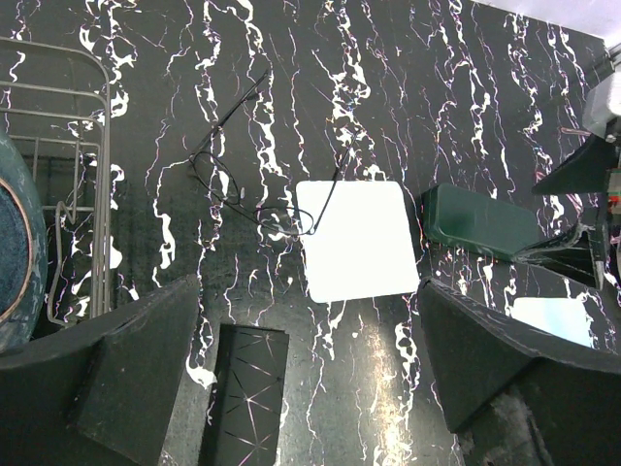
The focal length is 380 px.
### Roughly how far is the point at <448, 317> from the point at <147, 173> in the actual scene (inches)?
About 13.0in.

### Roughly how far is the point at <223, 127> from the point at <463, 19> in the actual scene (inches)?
About 17.7in.

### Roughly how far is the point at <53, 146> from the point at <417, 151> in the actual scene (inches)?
About 16.0in.

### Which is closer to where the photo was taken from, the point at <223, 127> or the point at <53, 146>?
It looks like the point at <53, 146> is nearer.

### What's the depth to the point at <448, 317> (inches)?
Depth: 4.6in.

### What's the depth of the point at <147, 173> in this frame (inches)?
Around 14.3in.

